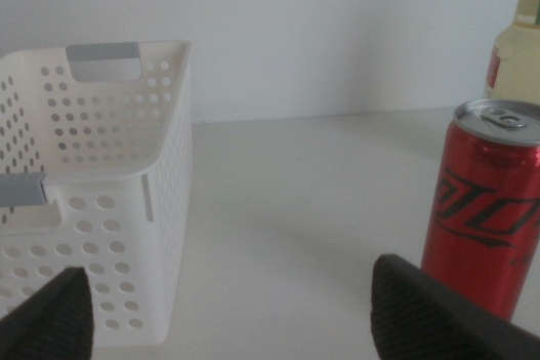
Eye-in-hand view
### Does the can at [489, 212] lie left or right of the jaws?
I'm going with right.

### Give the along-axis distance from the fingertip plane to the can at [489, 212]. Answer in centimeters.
Around 9.5 centimeters forward.

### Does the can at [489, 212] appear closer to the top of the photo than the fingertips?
Yes.

